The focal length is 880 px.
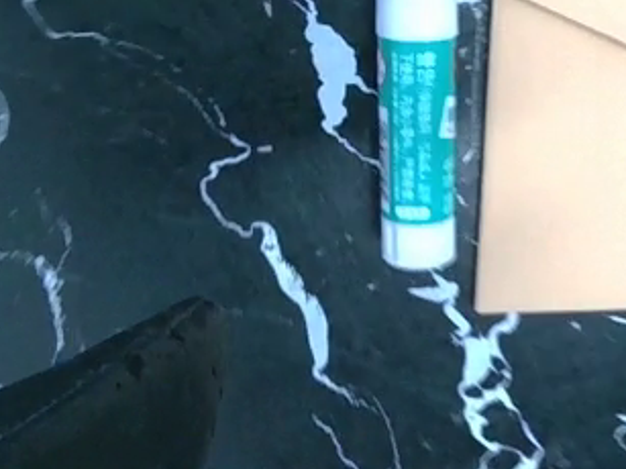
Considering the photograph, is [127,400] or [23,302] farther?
[23,302]

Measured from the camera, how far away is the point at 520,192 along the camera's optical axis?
0.785 ft

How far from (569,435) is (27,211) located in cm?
17.0

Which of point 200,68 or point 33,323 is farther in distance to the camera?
point 33,323

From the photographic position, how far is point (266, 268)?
0.827ft

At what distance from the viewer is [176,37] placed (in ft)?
0.752

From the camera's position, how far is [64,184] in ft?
0.802

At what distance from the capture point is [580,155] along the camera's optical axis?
235mm

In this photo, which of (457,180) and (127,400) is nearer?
(127,400)

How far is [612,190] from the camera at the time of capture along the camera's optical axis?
0.238 metres

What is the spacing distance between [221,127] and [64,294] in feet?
0.210

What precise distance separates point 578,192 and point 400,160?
5.5 cm

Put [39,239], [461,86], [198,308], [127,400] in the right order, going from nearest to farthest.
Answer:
[127,400] < [198,308] < [461,86] < [39,239]

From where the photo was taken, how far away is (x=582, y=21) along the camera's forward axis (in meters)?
0.220

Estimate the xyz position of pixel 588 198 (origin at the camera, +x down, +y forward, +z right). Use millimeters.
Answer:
(-10, 239, 77)

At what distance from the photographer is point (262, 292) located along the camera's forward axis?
25.5 centimetres

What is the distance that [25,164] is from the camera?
243mm

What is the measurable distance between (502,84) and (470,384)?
0.304 ft

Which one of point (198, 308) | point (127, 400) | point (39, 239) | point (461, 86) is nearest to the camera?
point (127, 400)

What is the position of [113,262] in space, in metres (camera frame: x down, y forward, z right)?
(0.007, 0.252, -0.051)

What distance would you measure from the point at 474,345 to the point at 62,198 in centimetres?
12.0

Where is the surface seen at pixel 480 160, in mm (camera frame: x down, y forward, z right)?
(-20, 238, 46)

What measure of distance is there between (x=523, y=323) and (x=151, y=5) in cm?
13.3
